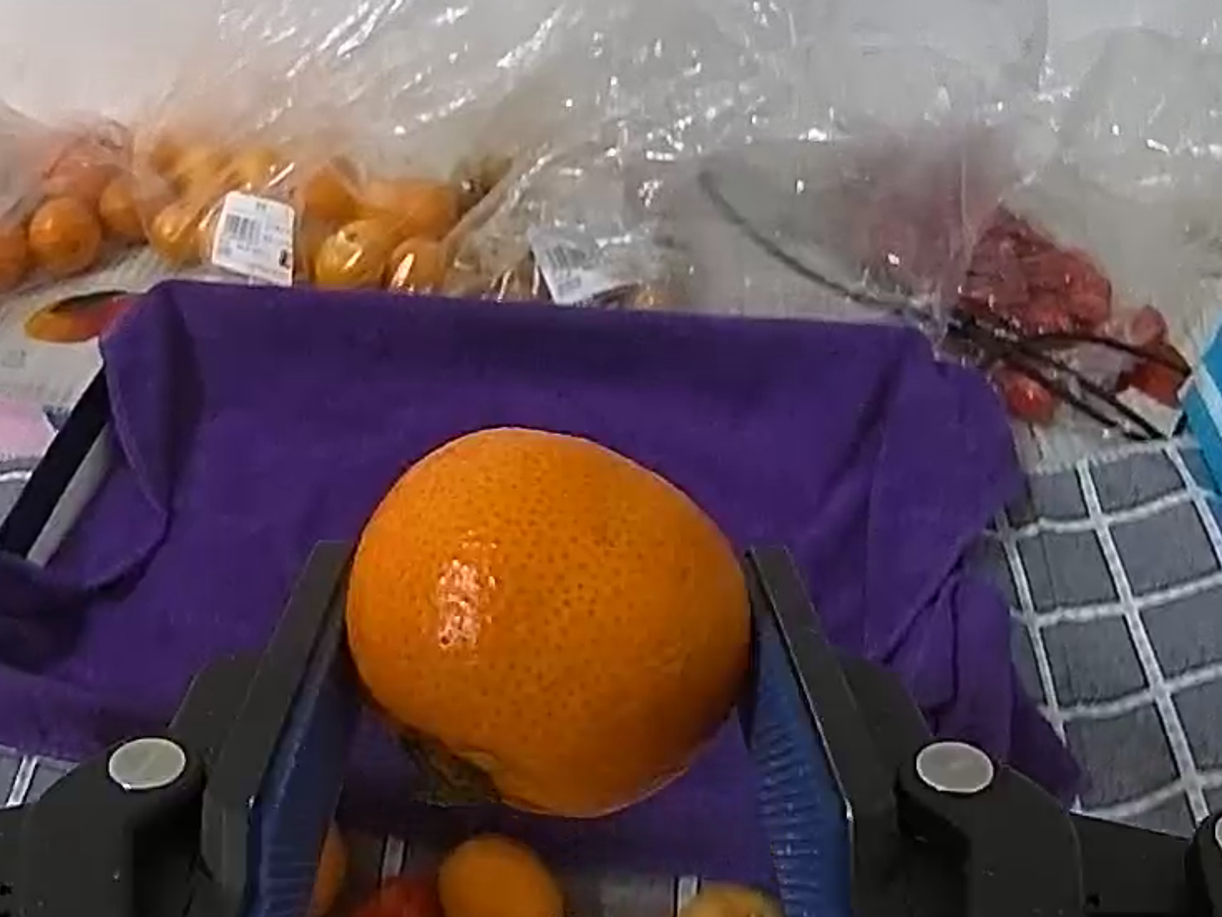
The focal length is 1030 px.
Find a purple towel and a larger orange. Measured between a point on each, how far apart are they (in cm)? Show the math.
Purple towel: at (268, 414), depth ≈ 40.8 cm
Larger orange: at (545, 608), depth ≈ 9.1 cm
Gap in the image plane ≈ 11.6 cm
Depth gap = 40.8 - 9.1 = 31.7 cm
Total distance = sqrt(gap in the image plane^2 + depth gap^2) = sqrt(11.6^2 + 31.7^2) = 33.8 cm
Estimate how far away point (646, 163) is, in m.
0.406
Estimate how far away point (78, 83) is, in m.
0.550
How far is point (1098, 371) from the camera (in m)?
0.393
